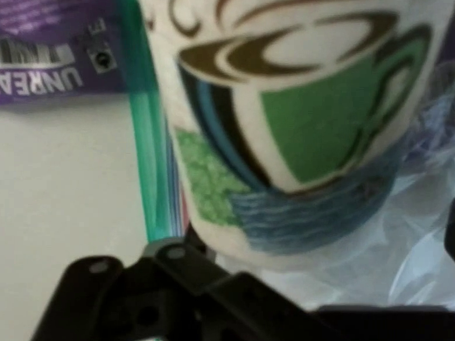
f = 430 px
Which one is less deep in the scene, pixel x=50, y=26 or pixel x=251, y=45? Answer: Pixel x=251, y=45.
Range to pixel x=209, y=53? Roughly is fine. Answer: 8 cm.
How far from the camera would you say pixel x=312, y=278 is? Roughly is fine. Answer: 19 cm.
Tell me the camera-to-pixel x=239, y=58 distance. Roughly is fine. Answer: 8 cm.
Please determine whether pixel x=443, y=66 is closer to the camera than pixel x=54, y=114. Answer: Yes.
